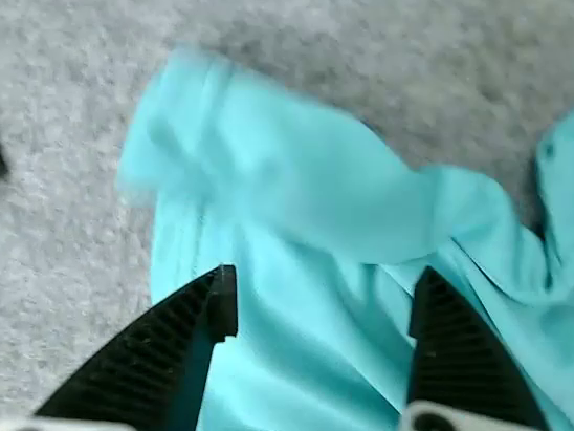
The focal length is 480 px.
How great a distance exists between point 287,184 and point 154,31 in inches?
2.83

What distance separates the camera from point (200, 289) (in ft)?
0.389

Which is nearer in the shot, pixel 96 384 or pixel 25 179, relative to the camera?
pixel 96 384

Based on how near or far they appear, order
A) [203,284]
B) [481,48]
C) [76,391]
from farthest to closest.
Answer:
[481,48] > [203,284] > [76,391]

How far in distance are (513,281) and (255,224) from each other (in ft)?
0.301

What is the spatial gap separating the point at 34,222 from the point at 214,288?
111 millimetres

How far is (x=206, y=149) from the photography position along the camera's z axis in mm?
171

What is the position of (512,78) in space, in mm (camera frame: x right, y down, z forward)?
(82, -50, 178)

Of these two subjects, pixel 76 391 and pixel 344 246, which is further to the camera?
pixel 344 246

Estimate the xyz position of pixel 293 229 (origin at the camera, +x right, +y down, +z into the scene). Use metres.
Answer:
(0.003, 0.005, 0.178)

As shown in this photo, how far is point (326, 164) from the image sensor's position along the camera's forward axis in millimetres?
173

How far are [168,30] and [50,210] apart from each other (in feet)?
0.276

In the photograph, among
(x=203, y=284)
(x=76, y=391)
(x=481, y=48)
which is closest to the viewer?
(x=76, y=391)

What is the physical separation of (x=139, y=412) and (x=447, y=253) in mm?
125

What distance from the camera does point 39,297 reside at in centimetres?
19.8

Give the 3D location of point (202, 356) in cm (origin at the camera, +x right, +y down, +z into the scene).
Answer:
(-1.9, 3.2, 10.7)

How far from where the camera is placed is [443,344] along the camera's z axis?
9.9 cm

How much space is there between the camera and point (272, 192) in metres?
0.176

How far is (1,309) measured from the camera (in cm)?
20.0

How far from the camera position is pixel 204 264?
0.182 meters

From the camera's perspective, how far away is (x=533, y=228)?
0.198 m

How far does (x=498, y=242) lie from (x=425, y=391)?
98 millimetres

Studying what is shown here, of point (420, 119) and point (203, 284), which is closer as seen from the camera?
point (203, 284)
